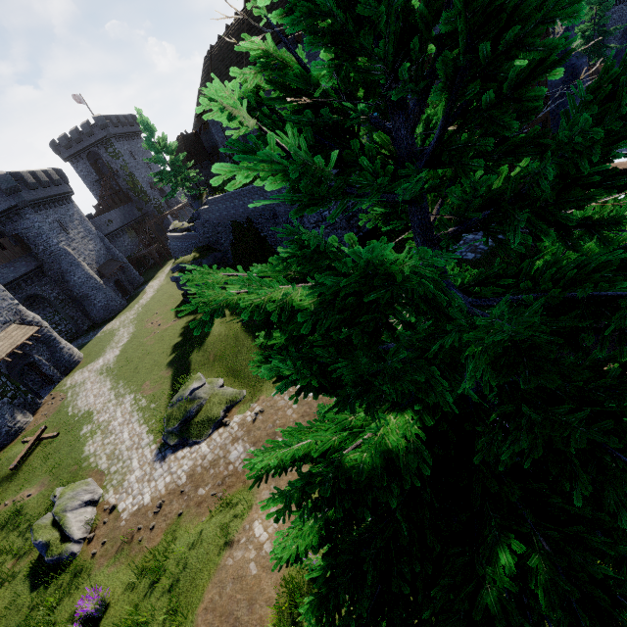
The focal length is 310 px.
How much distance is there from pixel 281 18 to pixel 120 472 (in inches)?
717

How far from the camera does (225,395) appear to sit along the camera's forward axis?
52.3 feet

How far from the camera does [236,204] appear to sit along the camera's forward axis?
23031 millimetres

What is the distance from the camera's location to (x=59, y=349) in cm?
2850

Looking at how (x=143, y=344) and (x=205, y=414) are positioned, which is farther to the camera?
(x=143, y=344)

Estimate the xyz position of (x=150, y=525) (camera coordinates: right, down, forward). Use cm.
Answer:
(-612, 795, 1176)

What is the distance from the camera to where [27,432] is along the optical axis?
21.7m

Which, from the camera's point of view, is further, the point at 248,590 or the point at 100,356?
the point at 100,356

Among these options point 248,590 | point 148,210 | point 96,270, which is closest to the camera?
point 248,590

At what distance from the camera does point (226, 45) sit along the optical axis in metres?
22.0

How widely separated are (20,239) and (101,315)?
10.9m

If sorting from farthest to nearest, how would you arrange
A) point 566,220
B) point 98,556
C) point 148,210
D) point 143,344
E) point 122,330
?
point 148,210 > point 122,330 > point 143,344 > point 98,556 > point 566,220

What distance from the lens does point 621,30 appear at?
37594mm

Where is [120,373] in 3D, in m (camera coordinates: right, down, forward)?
(-14.65, 4.59, 23.86)

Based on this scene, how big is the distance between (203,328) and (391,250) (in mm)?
22719

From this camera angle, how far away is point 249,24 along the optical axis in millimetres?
19438

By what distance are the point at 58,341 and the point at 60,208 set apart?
19453 mm

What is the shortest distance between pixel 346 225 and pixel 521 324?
54.5 feet

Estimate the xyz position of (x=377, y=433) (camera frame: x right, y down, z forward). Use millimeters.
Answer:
(527, 985, 2572)

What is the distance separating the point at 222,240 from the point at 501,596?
95.9ft

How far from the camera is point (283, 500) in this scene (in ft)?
6.69

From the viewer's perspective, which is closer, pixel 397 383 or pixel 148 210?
pixel 397 383

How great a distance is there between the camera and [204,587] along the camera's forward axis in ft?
28.0
